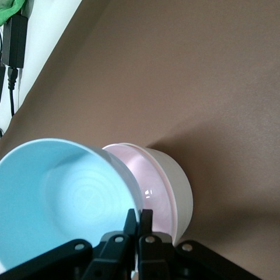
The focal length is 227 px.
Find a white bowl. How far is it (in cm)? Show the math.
Position in the image: (183, 188)
Edges: (133, 144), (186, 229)
Apparent span = sqrt((186 - 133)**2 + (229 - 144)**2) = 100 px
Actual span ~ 9.5 cm
Distance from the camera = focal length * actual span / apparent span = 227 * 9.5 / 100 = 21.6 cm
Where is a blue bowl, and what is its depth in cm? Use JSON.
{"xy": [56, 198], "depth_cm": 19.6}
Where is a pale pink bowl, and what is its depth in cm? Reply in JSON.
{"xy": [156, 186], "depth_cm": 19.7}
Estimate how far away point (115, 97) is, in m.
0.303
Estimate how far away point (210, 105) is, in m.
0.215
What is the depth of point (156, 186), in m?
0.197
